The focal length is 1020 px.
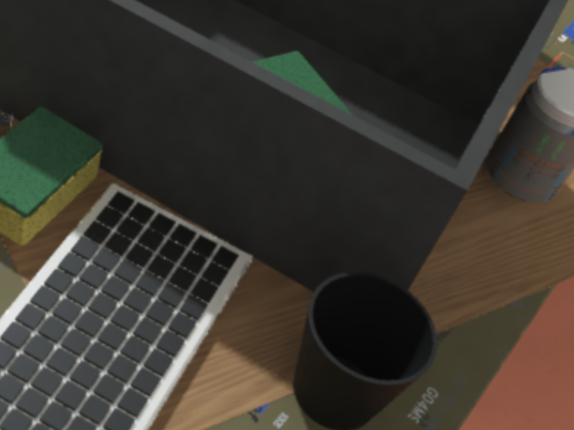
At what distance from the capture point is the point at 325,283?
0.724 m

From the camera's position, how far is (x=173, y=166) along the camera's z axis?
2.661 ft

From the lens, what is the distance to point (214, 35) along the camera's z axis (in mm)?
1002

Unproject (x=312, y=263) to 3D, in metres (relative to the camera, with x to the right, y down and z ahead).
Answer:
(0.019, 0.038, 0.810)

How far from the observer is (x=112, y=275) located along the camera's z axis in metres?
0.764

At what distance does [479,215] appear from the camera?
0.939m

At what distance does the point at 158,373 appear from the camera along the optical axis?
2.372 feet

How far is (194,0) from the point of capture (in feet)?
3.379

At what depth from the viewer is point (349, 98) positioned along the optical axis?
0.993 m

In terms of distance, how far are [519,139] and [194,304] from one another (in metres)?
0.342

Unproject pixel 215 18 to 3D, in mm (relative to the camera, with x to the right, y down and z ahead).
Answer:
(-71, -198, 1021)

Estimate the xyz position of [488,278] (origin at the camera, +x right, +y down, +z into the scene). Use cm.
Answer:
(16.8, 5.3, 89.2)

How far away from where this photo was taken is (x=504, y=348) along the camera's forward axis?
2.778 feet
